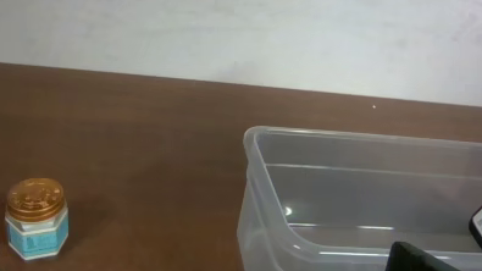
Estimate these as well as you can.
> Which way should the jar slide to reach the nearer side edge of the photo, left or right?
Left
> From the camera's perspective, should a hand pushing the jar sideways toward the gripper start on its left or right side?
Left
